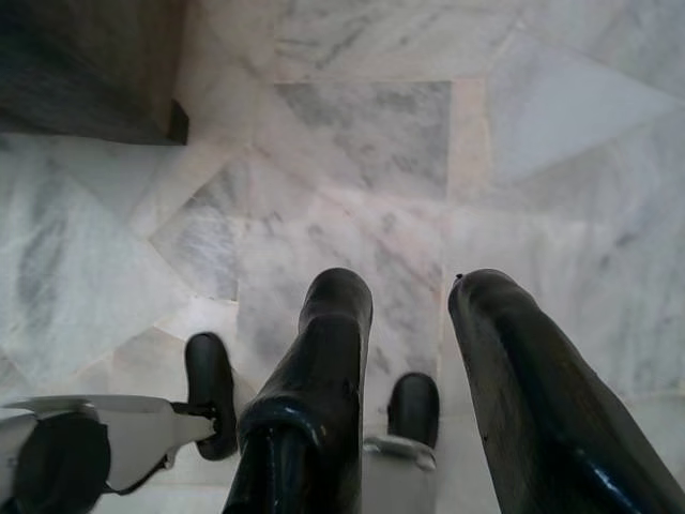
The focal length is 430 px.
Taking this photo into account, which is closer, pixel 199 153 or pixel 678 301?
pixel 678 301

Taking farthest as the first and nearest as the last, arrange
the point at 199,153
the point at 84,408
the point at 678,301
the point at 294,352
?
the point at 199,153 > the point at 678,301 > the point at 84,408 > the point at 294,352

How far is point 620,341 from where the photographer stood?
591 millimetres

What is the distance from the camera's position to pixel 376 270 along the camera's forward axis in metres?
0.645

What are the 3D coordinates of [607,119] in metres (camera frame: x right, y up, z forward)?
(0.373, 0.188, 0.604)

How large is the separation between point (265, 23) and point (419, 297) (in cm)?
50.3

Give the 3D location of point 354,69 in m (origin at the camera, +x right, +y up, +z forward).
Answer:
(0.019, 0.283, 0.665)

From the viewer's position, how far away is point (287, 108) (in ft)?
2.236

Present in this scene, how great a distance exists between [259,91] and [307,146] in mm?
124

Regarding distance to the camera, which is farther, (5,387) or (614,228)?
(5,387)

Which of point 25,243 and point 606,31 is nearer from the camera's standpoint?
point 606,31

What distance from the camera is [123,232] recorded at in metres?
0.719

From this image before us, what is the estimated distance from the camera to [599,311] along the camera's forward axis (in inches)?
23.52

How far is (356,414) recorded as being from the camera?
0.069 m

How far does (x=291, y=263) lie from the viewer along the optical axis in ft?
2.184

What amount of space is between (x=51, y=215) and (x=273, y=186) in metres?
0.408

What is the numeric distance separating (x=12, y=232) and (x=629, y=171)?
1005mm

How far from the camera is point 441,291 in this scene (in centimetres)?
62.8

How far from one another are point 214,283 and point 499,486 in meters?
0.652

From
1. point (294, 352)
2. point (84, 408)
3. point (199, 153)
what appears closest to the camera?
point (294, 352)

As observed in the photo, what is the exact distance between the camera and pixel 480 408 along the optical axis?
8.7 centimetres

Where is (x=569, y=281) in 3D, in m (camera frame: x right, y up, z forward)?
(0.319, -0.040, 0.605)

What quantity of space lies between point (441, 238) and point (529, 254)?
0.125m
